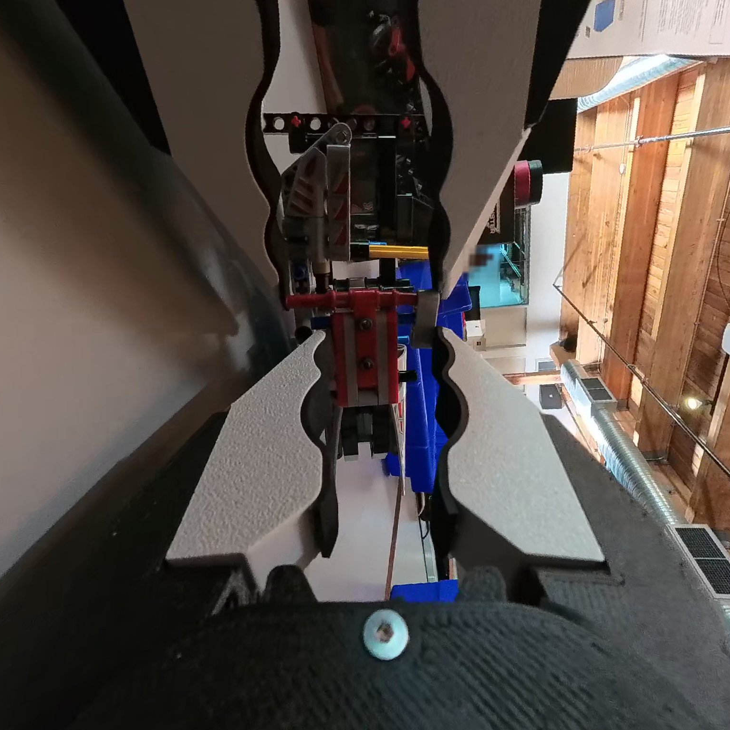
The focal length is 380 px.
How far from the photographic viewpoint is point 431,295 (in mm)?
142

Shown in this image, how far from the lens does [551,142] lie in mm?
1394

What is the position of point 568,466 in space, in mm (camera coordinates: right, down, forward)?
(42, 21, 76)

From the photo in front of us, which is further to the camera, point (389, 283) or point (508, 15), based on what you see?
point (389, 283)

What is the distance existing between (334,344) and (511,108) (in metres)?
0.09

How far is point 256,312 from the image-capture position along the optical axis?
0.555 ft

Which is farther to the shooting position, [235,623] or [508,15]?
[508,15]

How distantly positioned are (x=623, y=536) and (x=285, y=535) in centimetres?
5.8

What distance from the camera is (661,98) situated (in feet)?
13.67

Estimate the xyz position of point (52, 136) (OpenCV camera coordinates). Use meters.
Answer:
(-0.067, -0.049, 0.087)

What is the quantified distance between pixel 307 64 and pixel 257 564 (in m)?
0.31

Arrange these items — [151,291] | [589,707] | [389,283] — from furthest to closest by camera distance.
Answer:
[389,283], [151,291], [589,707]

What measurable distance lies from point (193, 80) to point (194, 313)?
2.55 inches

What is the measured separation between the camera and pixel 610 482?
0.07 metres

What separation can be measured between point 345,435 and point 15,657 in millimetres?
126

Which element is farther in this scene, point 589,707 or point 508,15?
point 508,15

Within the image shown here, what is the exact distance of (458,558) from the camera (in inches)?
2.89

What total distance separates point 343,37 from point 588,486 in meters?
0.34

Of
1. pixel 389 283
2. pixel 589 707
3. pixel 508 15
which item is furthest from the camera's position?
pixel 389 283

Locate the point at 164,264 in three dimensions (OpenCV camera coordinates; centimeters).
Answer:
(-5.9, -2.9, 11.8)

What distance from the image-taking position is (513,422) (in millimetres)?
88

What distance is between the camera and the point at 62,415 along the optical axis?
0.278ft

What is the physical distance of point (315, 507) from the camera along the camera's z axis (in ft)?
0.23
